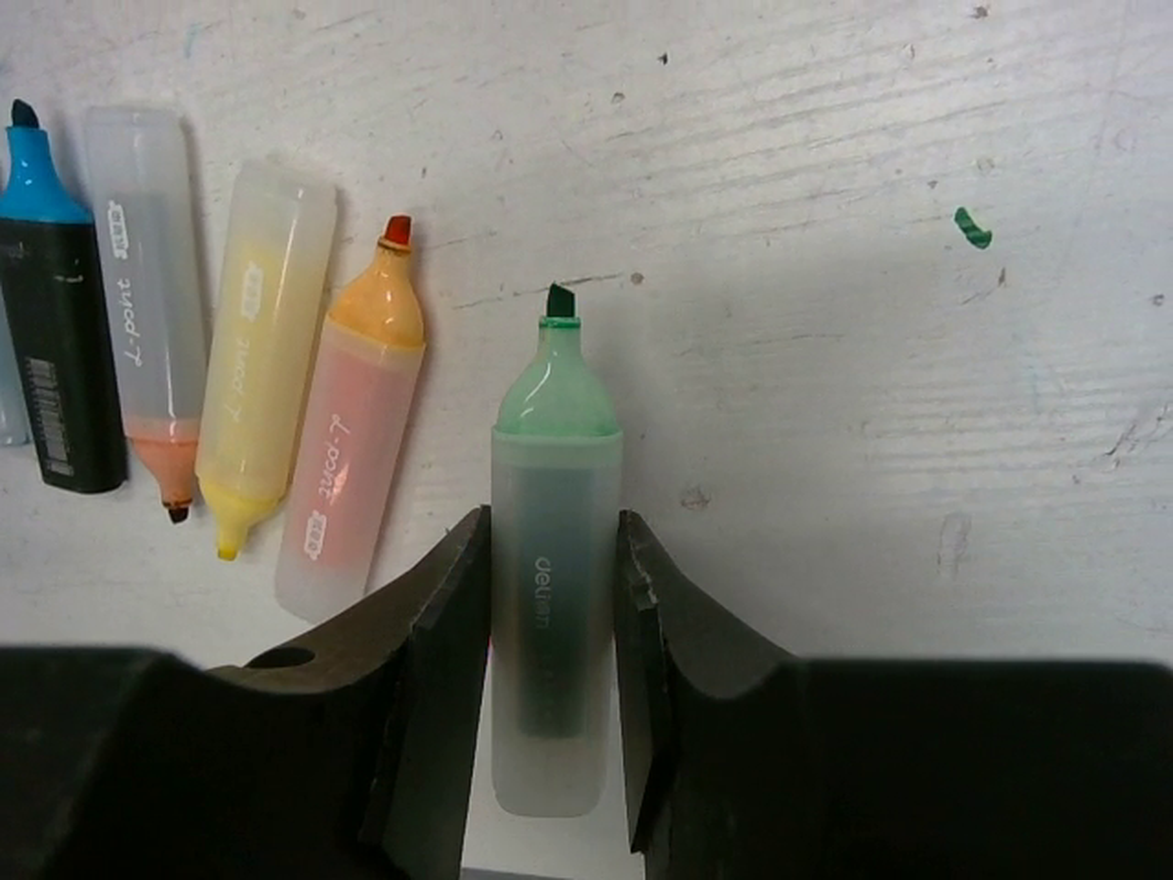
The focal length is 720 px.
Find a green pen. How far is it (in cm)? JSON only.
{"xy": [556, 435], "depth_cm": 12.4}
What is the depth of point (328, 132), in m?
0.16
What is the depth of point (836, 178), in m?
0.13
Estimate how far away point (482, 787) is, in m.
0.20
